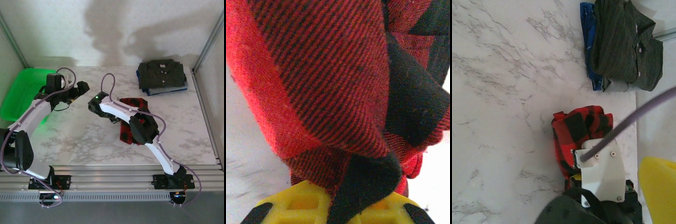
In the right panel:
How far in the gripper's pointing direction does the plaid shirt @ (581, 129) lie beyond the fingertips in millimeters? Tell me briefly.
Still 162 mm.
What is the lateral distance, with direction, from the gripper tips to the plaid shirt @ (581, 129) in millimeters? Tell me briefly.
Looks like 55 mm right.
